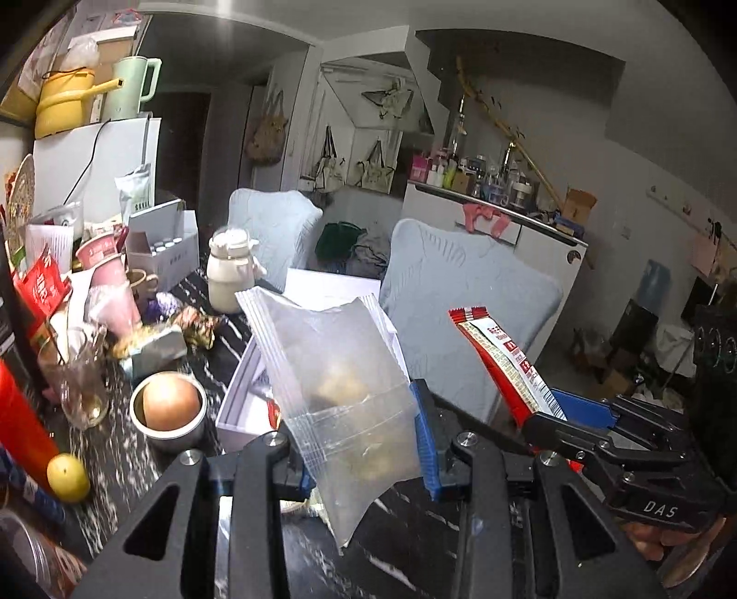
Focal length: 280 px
[request] From the camera's point of view, is the red packet at (502, 359) more than 3 inches away?
[reply] yes
[request] Compare the depth of the open white box at (243, 406) and the dark marbled table at (405, 544). Which is farther? Reply in plain English.
[reply] I think the open white box.
[request] From the camera, how far is the spot at (521, 152)? Round it. Reply in plain English.
[reply] 58 inches.
[request] How far is the spot at (158, 429) to the dark marbled table at (405, 544)? Round it. Reply in plain English.
[reply] Just about 11 inches.
[request] Okay, the spot at (426, 275) versus the white teapot at (230, 272): which one's closer to the camera? Reply in plain English.
[reply] The white teapot at (230, 272).
[request] In this photo, does the egg at (168, 406) lie less than 20 inches from the point the shot was taken from?
[reply] yes
